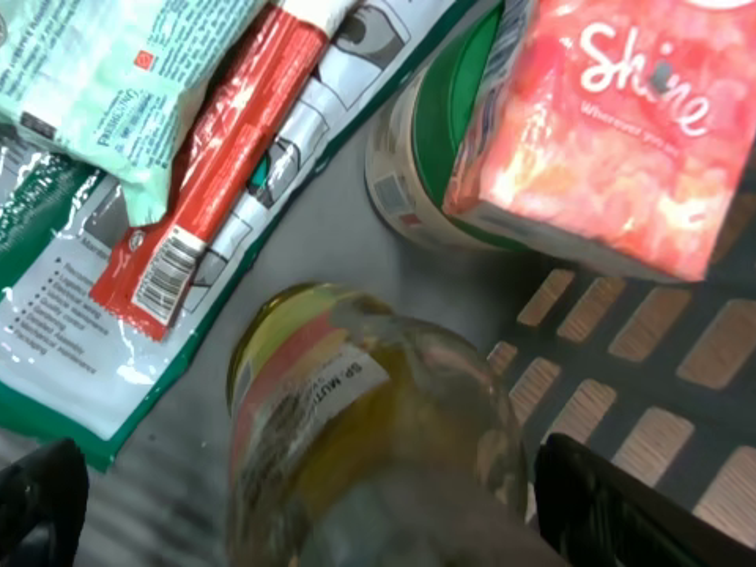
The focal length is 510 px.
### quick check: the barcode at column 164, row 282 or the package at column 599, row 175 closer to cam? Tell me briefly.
The package is the nearer one.

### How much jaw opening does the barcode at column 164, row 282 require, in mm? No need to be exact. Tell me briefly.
15 millimeters, roughly.

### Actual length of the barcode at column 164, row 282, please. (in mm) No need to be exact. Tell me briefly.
Best guess, 31 millimeters.

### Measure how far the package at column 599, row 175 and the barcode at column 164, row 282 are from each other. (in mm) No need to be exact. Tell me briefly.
About 135 millimeters.

